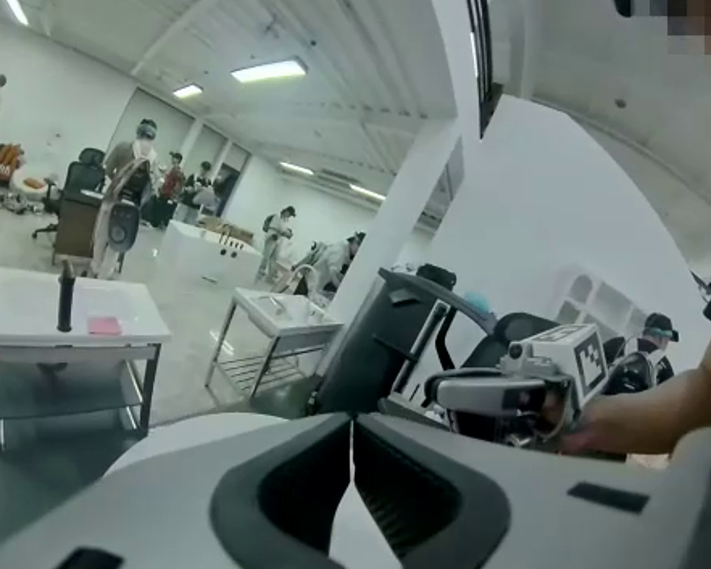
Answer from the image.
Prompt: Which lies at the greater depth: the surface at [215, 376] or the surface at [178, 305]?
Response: the surface at [178, 305]

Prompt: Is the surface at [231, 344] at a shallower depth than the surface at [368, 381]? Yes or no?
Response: no

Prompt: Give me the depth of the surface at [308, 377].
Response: approximately 180 cm

